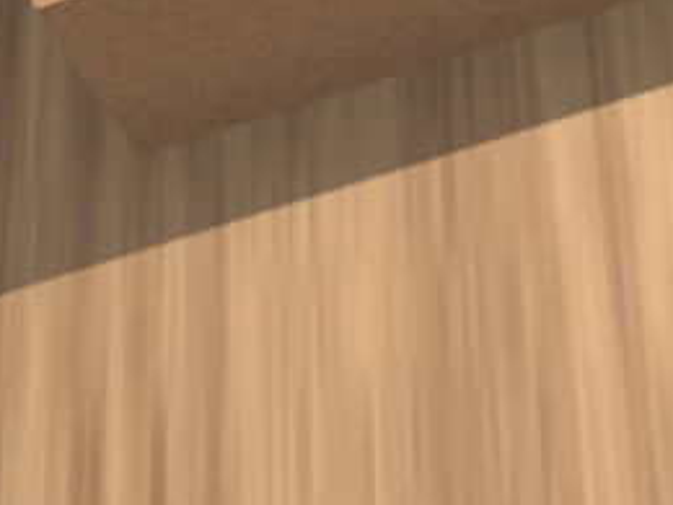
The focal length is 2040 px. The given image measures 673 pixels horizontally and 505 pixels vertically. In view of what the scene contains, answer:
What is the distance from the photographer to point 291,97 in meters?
0.508

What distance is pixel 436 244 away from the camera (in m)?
0.490

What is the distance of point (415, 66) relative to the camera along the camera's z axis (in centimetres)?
50.8

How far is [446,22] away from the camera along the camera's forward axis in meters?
0.493

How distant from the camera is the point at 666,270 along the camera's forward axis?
1.553 feet
